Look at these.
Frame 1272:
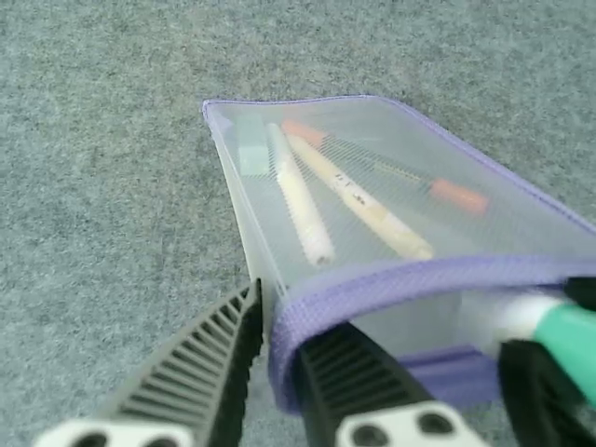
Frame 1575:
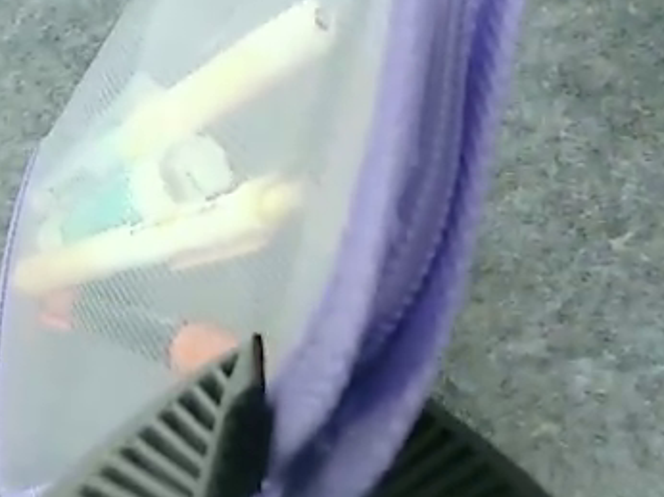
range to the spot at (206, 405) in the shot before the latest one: 8.3 centimeters.
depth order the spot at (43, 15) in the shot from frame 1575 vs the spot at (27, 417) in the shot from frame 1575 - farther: The spot at (43, 15) in the shot from frame 1575.
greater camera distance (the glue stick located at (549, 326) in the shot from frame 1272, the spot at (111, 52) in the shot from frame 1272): The spot at (111, 52) in the shot from frame 1272.
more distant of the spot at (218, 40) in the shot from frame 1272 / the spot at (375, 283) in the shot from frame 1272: The spot at (218, 40) in the shot from frame 1272.
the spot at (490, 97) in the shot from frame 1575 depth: 10.7 centimeters.
